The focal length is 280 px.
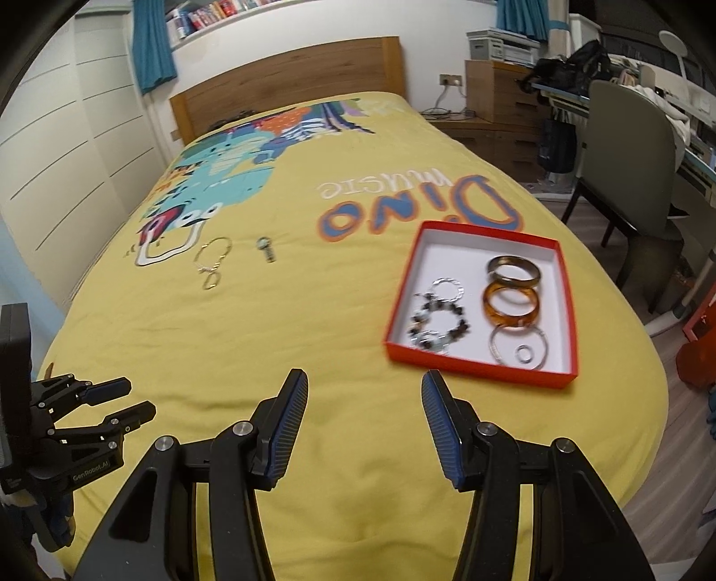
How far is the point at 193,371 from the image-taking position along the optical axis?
11.99 inches

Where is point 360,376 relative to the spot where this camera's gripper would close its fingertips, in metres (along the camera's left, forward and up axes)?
(0.006, 0.149, -0.036)

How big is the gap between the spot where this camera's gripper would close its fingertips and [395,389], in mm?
144

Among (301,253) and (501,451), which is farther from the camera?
(301,253)

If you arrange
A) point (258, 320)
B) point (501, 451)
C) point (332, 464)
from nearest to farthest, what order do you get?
point (501, 451)
point (332, 464)
point (258, 320)

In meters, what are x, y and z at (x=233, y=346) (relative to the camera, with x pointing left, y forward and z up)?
(0.167, 0.322, -0.052)

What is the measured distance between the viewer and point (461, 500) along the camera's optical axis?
183 millimetres

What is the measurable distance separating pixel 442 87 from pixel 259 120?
1.235 metres

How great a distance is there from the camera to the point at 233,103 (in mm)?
1294

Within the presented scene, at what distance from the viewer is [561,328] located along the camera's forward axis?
10.59 inches

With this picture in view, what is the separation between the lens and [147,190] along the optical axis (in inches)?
52.19

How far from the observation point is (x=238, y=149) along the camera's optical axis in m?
1.037

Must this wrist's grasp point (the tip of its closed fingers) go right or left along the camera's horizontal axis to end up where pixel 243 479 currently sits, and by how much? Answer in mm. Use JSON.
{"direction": "left", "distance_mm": 31}

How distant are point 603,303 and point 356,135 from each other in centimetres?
94.9

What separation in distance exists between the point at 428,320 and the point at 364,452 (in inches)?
6.47

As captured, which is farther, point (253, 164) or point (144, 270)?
point (253, 164)

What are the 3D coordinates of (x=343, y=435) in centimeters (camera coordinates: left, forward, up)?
(2.0, 23.5, -12.0)

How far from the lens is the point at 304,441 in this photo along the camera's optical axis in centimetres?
23.4

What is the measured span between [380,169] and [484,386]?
1.821 ft

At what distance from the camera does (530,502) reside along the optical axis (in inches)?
6.52

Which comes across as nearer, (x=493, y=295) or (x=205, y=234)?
(x=493, y=295)

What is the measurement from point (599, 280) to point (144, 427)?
699mm

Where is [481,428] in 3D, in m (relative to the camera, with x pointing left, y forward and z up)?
(-0.036, 0.074, -0.038)

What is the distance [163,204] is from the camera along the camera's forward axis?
2.519ft

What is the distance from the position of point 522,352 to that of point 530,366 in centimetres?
1.9

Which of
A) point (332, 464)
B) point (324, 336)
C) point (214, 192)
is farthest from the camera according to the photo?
point (214, 192)

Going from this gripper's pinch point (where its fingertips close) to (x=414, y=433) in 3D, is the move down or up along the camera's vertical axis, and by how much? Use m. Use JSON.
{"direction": "down", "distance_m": 0.079}
